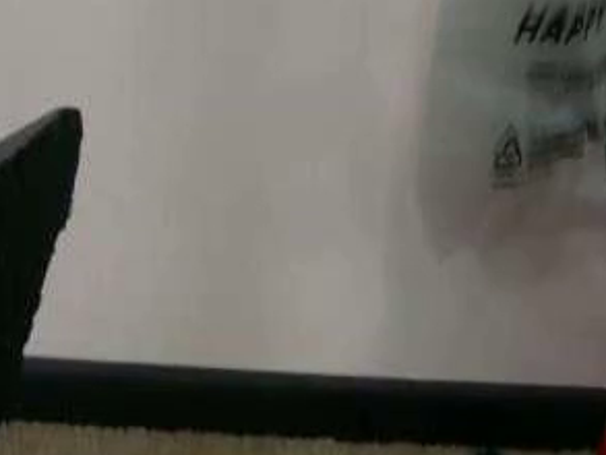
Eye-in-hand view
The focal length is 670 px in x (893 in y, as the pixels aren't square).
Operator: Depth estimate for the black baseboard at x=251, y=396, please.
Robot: 0.561 m or so.
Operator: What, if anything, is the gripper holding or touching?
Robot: Nothing that can be seen
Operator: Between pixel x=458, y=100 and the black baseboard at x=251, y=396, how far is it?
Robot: Around 0.258 m.
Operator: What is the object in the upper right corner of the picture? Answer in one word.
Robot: Bag
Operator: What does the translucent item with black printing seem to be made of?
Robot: It seems to be made of thin, see-through plastic.
